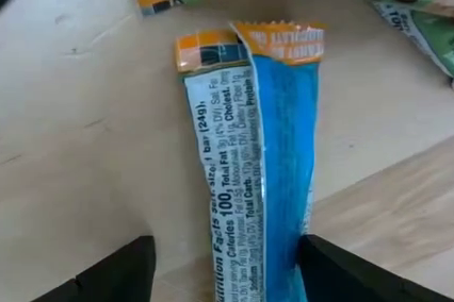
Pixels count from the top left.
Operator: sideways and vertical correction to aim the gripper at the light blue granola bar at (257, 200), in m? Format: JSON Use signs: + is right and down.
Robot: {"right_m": 0.01, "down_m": -0.02}
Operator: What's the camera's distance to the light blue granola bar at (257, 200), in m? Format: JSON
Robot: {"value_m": 0.09}
